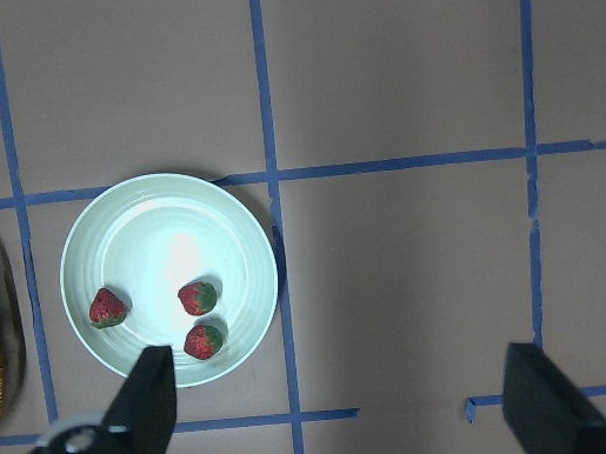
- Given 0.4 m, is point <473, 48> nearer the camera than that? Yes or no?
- no
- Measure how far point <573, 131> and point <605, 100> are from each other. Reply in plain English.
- The Euclidean distance from point <573, 131> to point <605, 100> measures 0.039 m.
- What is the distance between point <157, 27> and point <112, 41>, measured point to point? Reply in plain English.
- Measured in 3D, the distance from point <157, 27> to point <112, 41> is 0.042 m.
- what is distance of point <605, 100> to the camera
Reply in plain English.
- Point <605, 100> has a depth from the camera of 0.500 m.
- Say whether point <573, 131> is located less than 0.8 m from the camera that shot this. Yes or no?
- yes
